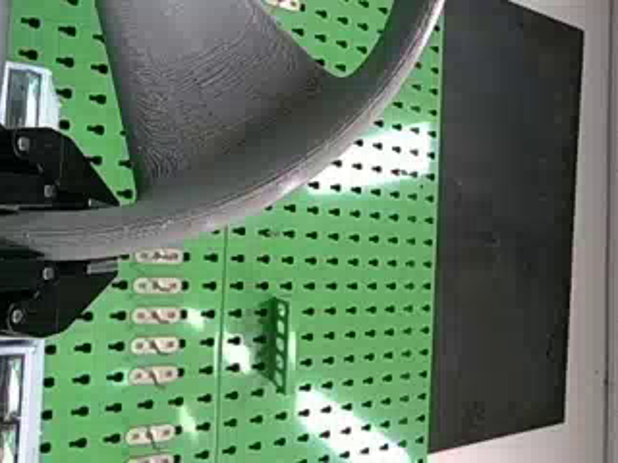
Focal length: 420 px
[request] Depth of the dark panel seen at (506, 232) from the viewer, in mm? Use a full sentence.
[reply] The camera is separated from the dark panel seen at (506, 232) by 1158 mm.
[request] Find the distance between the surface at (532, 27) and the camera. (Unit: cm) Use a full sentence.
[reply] Measured from the camera, the surface at (532, 27) is 120.7 cm away.
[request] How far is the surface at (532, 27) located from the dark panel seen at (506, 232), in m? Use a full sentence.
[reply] The dark panel seen at (506, 232) lies at a distance from the surface at (532, 27) of about 0.587 m.
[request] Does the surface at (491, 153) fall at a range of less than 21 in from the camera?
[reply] no
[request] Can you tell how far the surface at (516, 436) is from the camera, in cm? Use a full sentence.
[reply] The z-distance from the camera to the surface at (516, 436) is 115.6 cm.
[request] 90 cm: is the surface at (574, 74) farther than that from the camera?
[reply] yes
